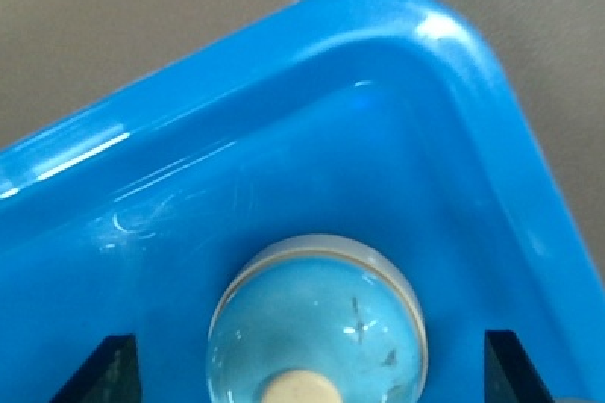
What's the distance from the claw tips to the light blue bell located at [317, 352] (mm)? 16
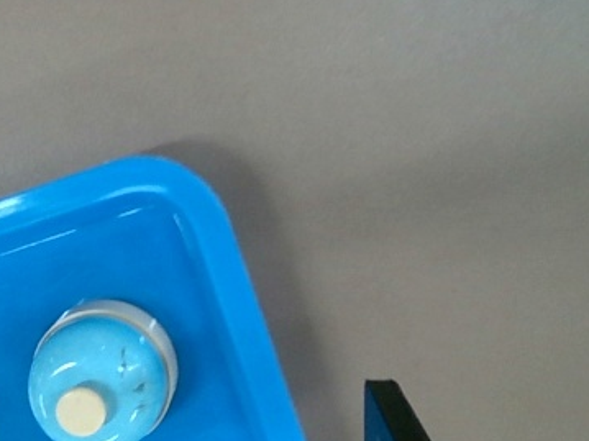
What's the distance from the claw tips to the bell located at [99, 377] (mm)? 105
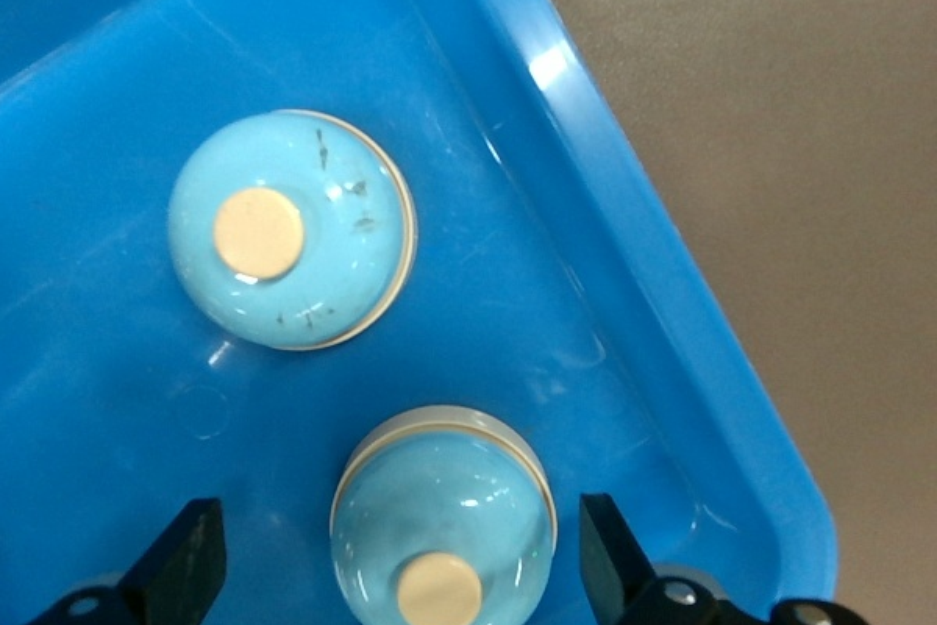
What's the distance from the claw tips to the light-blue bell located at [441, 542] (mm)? 25
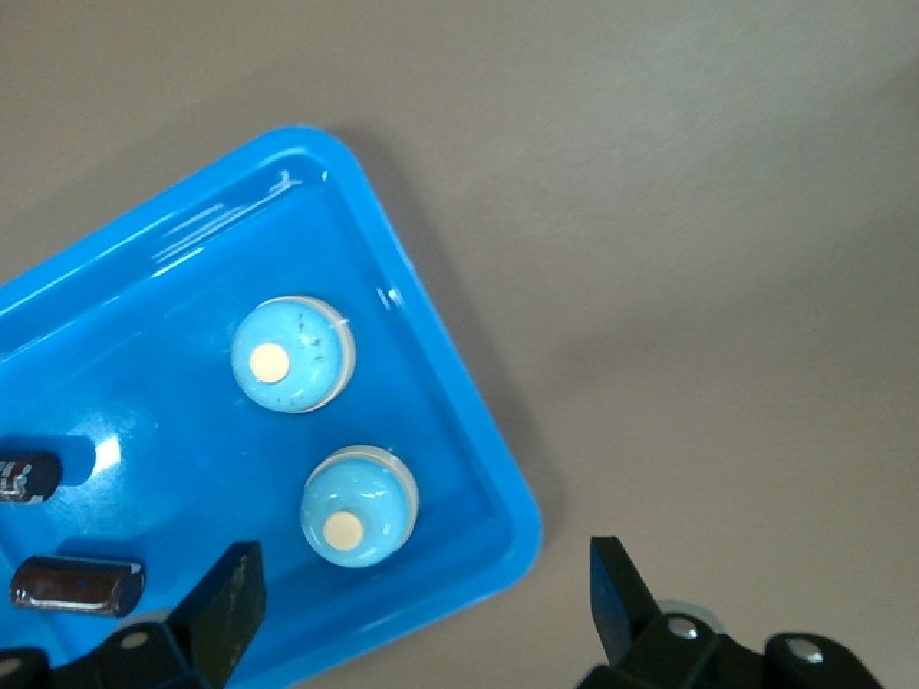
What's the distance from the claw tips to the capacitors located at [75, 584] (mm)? 258
